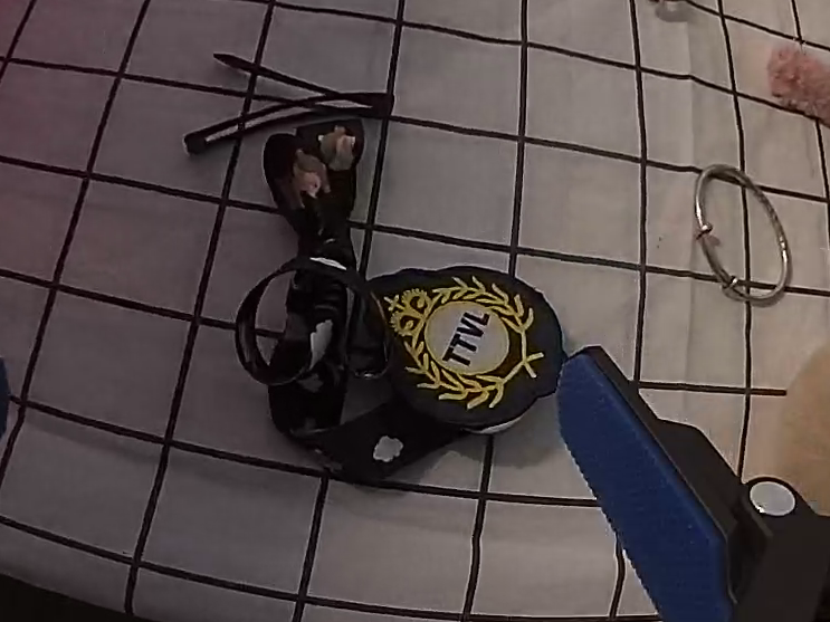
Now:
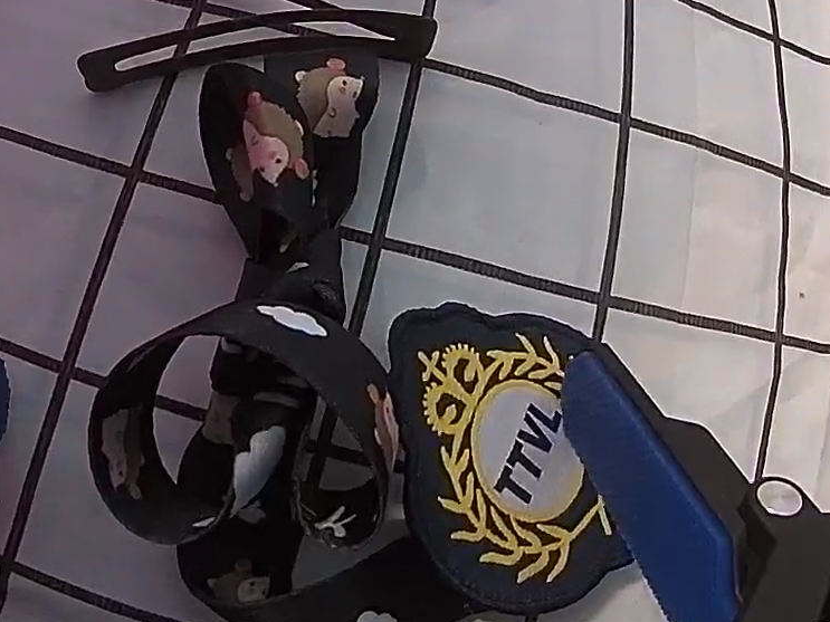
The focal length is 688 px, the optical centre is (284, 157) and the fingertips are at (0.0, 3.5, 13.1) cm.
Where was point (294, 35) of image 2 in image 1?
[310, 110]
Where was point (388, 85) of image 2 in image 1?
[369, 135]
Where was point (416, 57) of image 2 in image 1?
[385, 115]
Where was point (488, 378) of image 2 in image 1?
[434, 303]
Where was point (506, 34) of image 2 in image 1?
[441, 94]
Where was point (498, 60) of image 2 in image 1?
[437, 111]
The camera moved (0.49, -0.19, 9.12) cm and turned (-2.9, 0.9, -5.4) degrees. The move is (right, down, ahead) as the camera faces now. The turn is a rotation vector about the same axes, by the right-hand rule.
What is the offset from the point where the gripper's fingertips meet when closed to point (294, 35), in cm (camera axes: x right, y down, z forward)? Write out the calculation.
Same point in image 1: (310, 110)
Lens distortion: small
Corrected for the turn = (310, 110) rotated by (2.9, -0.9, 5.4) degrees = (305, 77)
Parallax in y = 77 - 35 = 42 px
Pixels from centre = 77 - 157 = -80 px
Depth = (focal length * move down - pixels from centre * move ahead) / parallax = (688 * (-0.19) - (-80) * 9.12) / 42 = (-130.72 - (-729.6)) / 42 = 598.88 / 42 = 14.3 cm
Right of the camera = (x - centre x) * depth / focal length = (294 - 284) * 14.3 / 688 = 0.2 cm
Down from the camera = (y - centre y) * depth / focal length = (35 - 157) * 14.3 / 688 = -2.5 cm
Offset = (right, down, depth) - fingertips = (0.2, -2.5, 14.3) - (0.0, 3.5, 13.1) = (0.2, -6.0, 1.2) cm
Between the fingers? no
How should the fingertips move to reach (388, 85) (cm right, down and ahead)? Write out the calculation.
Same point in image 1: (369, 135)
Lens distortion: small
Corrected for the turn = (369, 135) rotated by (2.9, -0.9, 5.4) degrees = (362, 108)
Parallax in x = 362 - 388 = -26 px
Pixels from centre = 362 - 284 = 78 px
Depth = (focal length * move right - pixels from centre * move ahead) / parallax = (688 * 0.49 - 78 * 9.12) / (-26) = (337.12 - 711.36) / (-26) = -374.24 / (-26) = 14.4 cm
Right of the camera = (x - centre x) * depth / focal length = (388 - 284) * 14.4 / 688 = 2.2 cm
Down from the camera = (y - centre y) * depth / focal length = (85 - 157) * 14.4 / 688 = -1.5 cm
Offset = (right, down, depth) - fingertips = (2.2, -1.5, 14.4) - (0.0, 3.5, 13.1) = (2.2, -5.0, 1.3) cm
Between the fingers? no
